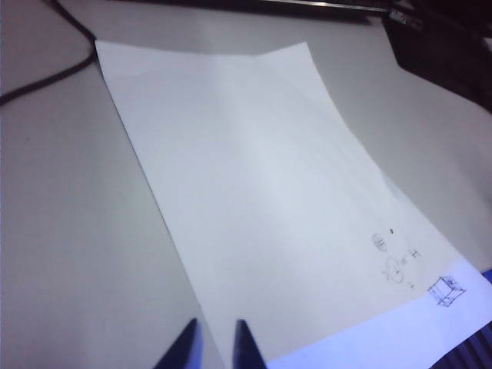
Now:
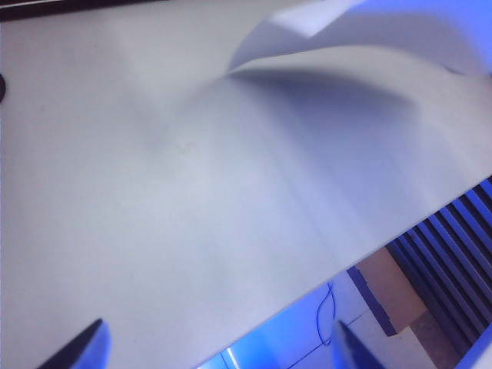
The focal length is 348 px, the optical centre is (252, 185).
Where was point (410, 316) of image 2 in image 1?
out of view
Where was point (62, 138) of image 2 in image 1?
[145, 105]
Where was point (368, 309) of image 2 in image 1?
out of view
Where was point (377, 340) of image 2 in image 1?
out of view
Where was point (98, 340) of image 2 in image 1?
on the gripper
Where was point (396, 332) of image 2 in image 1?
out of view
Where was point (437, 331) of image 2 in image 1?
out of view
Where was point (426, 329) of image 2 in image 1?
out of view
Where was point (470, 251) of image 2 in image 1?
out of view
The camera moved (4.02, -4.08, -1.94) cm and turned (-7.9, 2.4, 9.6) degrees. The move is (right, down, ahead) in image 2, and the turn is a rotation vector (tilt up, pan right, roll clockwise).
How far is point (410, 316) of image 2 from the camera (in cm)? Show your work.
Match in image 1: out of view, so can't triangulate
Depth ≈ 103.8 cm
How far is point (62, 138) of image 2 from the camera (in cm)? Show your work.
Match in image 1: (145, 105)
Lens distortion: small
With the camera's turn undone = (145, 105) rotated by (7.9, -2.4, -9.6) degrees = (108, 73)
Shift in y = 73 - 138 = -65 px
Pixels from centre = 73 - 185 = -112 px
Depth = (focal length * move down - pixels from centre * move ahead) / shift = (348 * (-4.08) - (-112) * (-1.94)) / (-65) = (-1419.84 - 217.28) / (-65) = -1637.12 / (-65) = 25.2 cm
